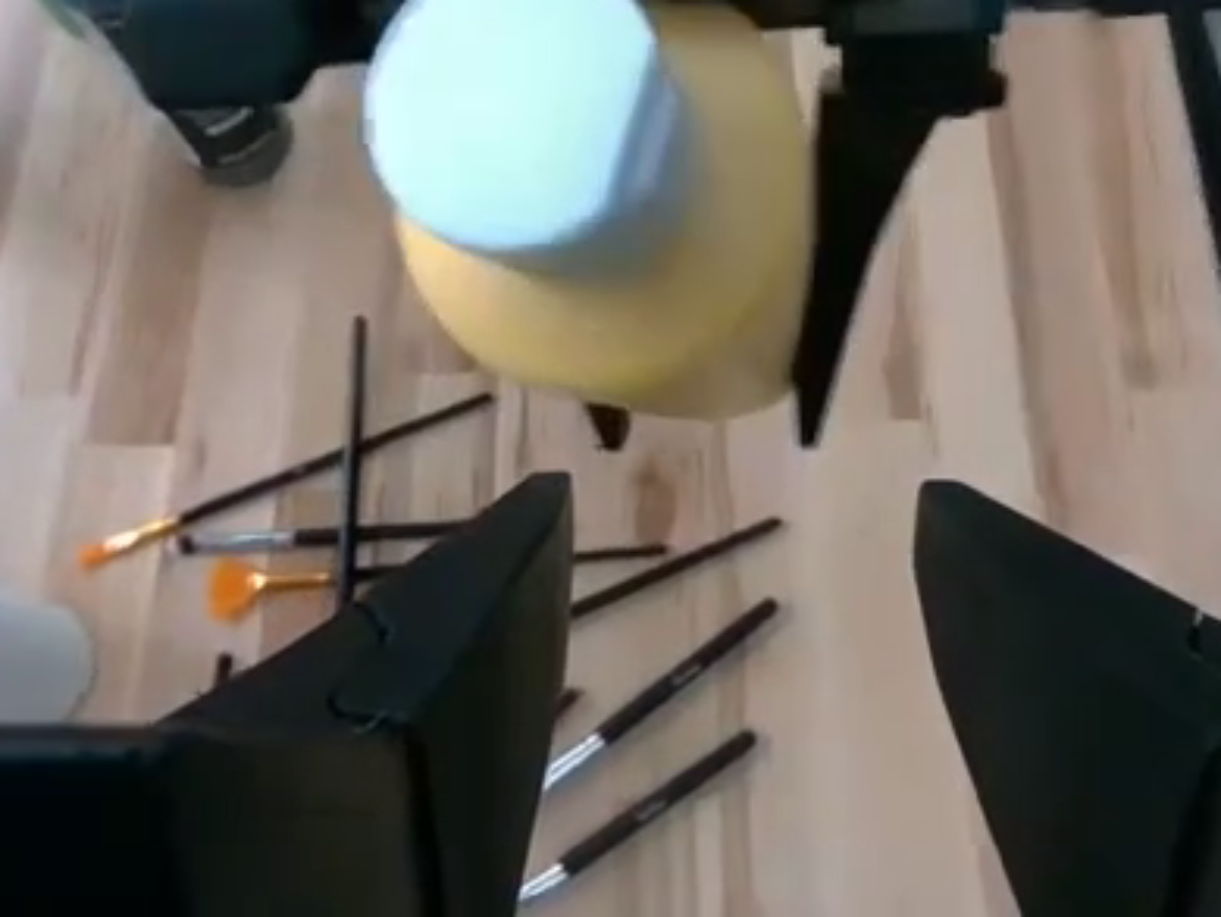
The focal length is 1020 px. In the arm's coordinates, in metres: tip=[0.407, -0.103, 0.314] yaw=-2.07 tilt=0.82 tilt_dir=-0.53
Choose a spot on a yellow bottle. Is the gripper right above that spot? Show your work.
Yellow bottle: at (587, 189)
Spot straight below the gripper: (659, 779)
Gap right in the picture ≈ -0.016 m
Gap up in the picture ≈ 0.017 m
Picture right, in the arm's axes = (cos(yaw), sin(yaw)) = (cos(-2.07), sin(-2.07)) = (-0.479, -0.878)
Picture up, in the arm's axes = (-sin(yaw), cos(yaw)) = (0.878, -0.479)
Move = gap right × picture right + gap up × picture up = -0.016 × (-0.479, -0.878) + 0.017 × (0.878, -0.479) = (0.023, 0.006) m
Goal = tip + move = (0.407, -0.103) + (0.023, 0.006) = (0.430, -0.097) m
Length of the move = √(0.023² + 0.006²) = 0.024 m
Lined up (within 0.02 m)? 0.024 ≥ 0.02, so no
